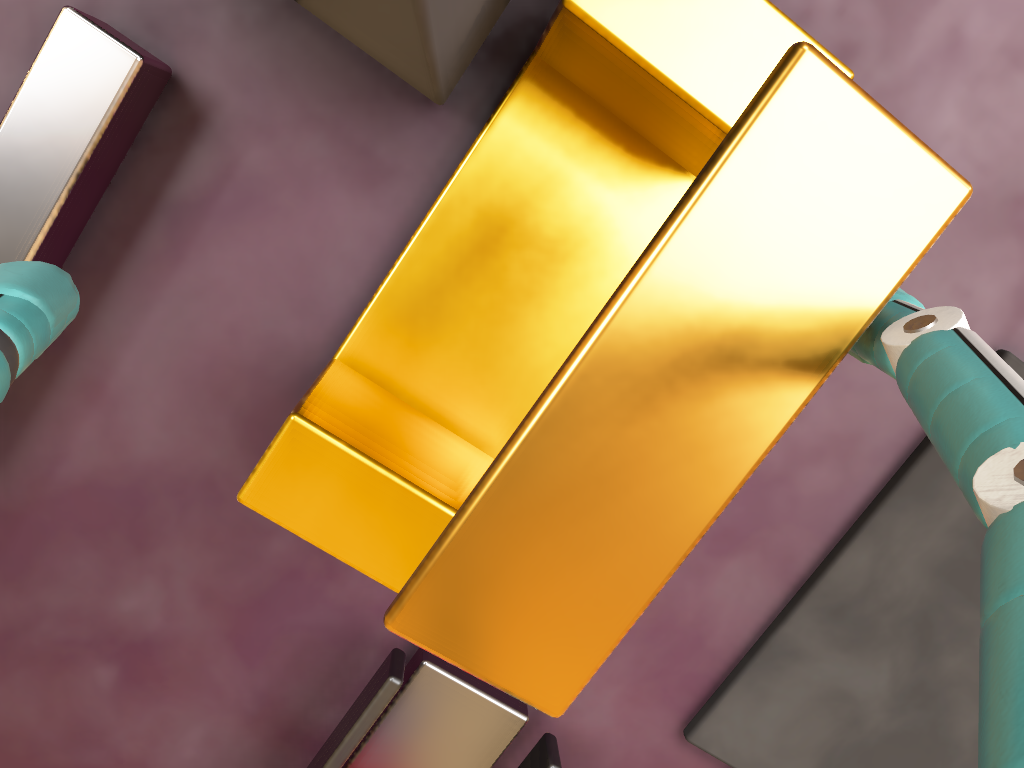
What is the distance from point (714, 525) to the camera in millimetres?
304

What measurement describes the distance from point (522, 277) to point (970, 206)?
16.6cm

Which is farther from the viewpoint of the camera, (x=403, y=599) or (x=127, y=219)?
(x=127, y=219)

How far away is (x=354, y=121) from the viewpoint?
0.26m

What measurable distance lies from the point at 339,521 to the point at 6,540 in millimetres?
163

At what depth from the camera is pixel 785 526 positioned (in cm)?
30.6

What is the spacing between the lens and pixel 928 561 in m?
0.31

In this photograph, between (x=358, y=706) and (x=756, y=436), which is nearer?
(x=756, y=436)

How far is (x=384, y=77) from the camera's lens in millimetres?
256

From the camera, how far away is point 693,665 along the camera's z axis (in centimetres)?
31.9

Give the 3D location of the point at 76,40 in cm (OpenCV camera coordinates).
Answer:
(-12.7, -10.0, 22.4)

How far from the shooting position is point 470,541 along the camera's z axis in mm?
133

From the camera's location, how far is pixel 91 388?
275mm

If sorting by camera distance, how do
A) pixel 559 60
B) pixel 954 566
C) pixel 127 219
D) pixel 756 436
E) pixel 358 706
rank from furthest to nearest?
pixel 954 566, pixel 358 706, pixel 127 219, pixel 559 60, pixel 756 436

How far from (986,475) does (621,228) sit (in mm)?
189

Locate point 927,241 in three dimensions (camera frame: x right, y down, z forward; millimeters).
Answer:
(69, -24, 128)

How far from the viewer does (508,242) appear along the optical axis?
0.859 feet

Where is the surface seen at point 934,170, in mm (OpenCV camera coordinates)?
(68, -35, 124)

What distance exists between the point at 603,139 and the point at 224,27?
0.421 feet

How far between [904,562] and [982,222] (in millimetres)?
133

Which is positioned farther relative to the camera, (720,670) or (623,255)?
(720,670)

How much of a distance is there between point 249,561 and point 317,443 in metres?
0.12

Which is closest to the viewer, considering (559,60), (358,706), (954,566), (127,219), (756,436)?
(756,436)
